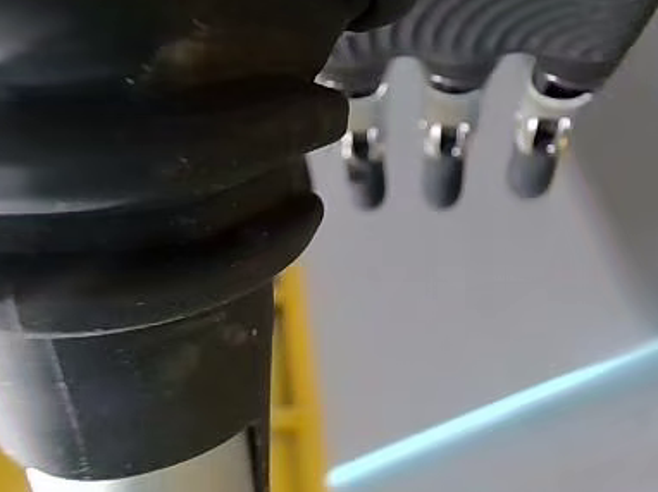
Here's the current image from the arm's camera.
Q1. Let me know the depth of point (262, 472). In cm, please. No need to be exact.
A1. 10

Q2. Please determine how far apart point (509, 24) and point (40, 480) are. In cm, please. No need to be exact.
A2. 12

Q3. How far is point (50, 227) located from point (250, 124)? In cm, please. No need to be exact.
A3. 3

Q4. Find the depth of point (250, 124). In cm, please. No need to be exact.
A4. 6

Q5. What is the Euclidean distance between point (524, 11) and point (262, 472)? In cm, please. No need to be exact.
A5. 10

Q6. Is point (524, 11) more remote from the camera than point (50, 227)?
A6. yes

